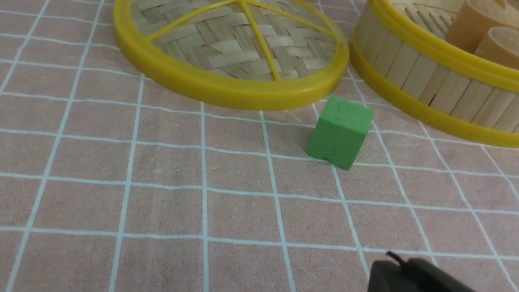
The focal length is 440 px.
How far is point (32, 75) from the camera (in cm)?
33.6
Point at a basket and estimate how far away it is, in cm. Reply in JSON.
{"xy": [245, 54], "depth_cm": 36.7}
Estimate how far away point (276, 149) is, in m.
0.326
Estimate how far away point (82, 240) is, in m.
0.242
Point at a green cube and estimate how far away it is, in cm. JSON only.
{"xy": [345, 121], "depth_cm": 30.8}
